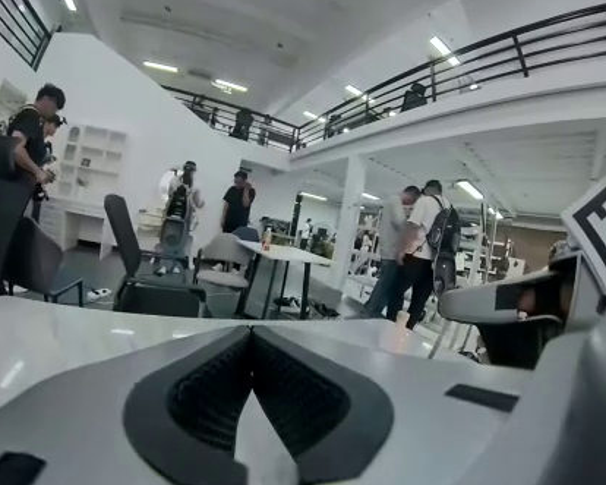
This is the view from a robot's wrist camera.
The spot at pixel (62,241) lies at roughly 70.4 inches from the camera.
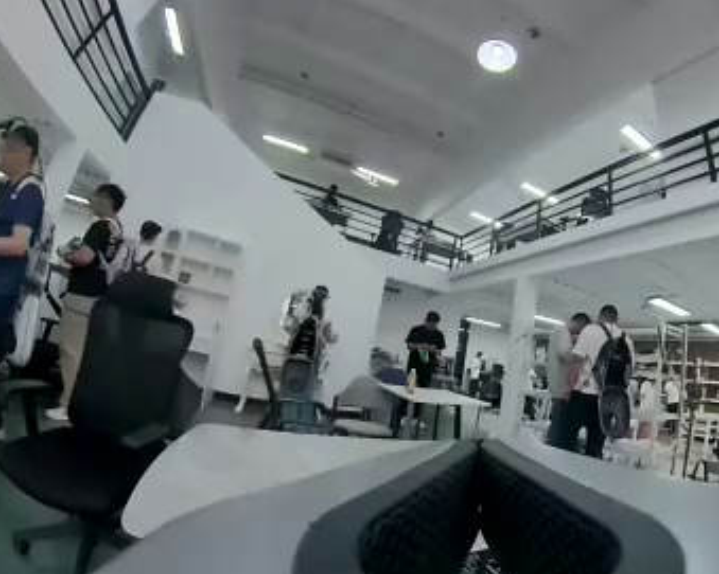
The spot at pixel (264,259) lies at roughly 159.8 inches from the camera.
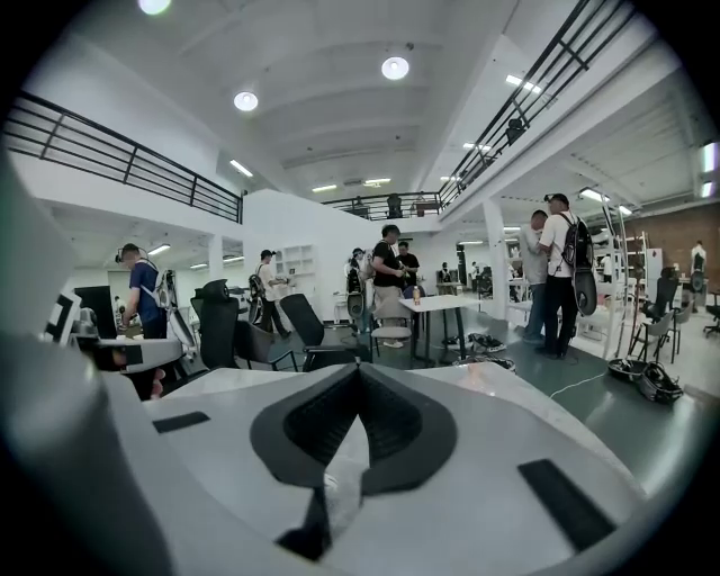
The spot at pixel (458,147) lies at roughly 172.4 inches from the camera.
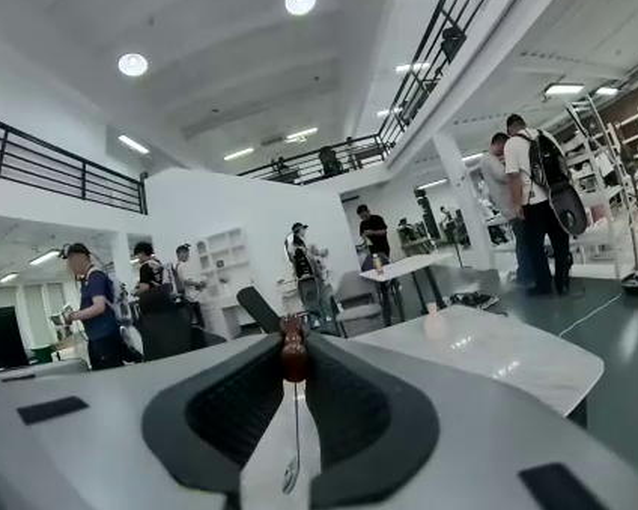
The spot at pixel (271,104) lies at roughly 233.2 inches from the camera.
